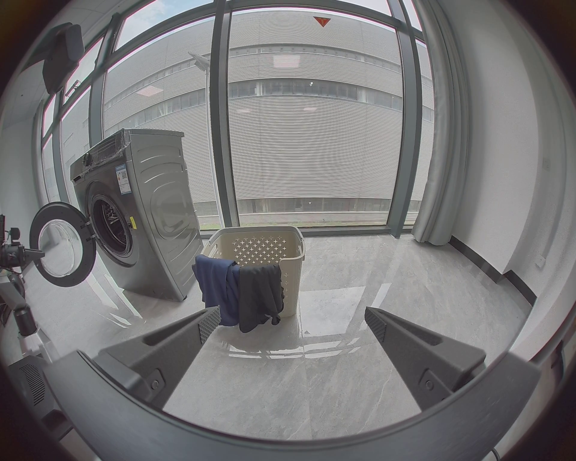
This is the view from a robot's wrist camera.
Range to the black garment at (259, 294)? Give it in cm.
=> 50.9
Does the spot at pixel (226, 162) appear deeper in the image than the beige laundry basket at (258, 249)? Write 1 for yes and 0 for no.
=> 1
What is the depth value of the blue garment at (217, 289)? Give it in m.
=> 0.476
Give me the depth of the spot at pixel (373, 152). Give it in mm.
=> 1101
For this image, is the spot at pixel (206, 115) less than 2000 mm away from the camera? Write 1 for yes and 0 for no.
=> 1
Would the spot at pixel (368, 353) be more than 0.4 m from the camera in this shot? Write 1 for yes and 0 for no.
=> 1
